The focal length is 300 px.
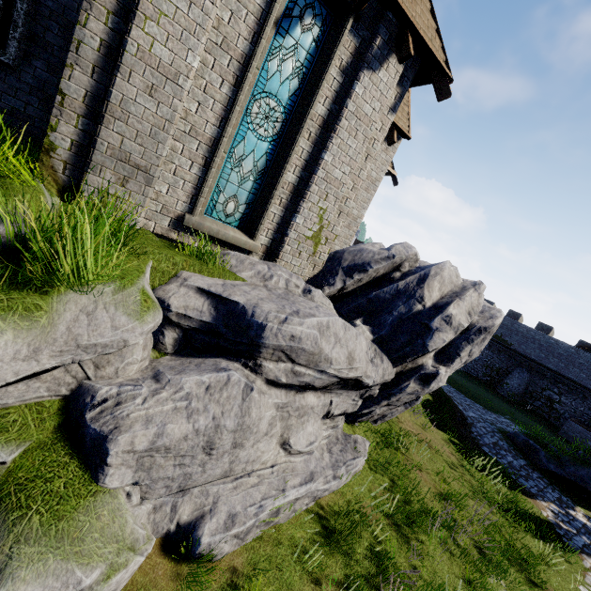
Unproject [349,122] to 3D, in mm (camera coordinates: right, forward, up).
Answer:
(1199, 6564, 3792)

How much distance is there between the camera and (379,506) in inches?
275

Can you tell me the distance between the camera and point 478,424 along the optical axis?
15.6 metres

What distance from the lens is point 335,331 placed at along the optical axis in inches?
215

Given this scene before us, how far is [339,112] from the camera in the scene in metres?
6.47

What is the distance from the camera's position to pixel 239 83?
5.45m

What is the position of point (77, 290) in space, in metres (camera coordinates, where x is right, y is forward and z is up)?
(-2.31, 3.21, 0.05)

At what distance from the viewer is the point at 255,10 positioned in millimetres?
5135

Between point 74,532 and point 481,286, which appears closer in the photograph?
point 74,532

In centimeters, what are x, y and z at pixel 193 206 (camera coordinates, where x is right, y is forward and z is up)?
(-201, 591, 176)

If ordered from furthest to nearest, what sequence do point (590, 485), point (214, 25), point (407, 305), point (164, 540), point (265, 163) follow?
1. point (590, 485)
2. point (407, 305)
3. point (265, 163)
4. point (214, 25)
5. point (164, 540)

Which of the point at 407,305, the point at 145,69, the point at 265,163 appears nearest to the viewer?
the point at 145,69

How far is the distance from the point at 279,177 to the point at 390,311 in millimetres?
4316

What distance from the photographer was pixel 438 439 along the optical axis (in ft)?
40.2

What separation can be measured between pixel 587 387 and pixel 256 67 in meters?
33.1

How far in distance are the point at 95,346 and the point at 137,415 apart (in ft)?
3.09

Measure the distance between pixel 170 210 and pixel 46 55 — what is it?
4.35 meters

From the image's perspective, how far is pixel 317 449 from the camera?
250 inches

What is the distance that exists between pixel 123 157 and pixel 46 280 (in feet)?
9.03

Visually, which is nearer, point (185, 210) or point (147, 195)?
point (147, 195)

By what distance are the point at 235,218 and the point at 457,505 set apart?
9.36m

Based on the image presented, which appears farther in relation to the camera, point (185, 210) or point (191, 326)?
point (185, 210)

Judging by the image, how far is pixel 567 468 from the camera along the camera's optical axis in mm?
13933
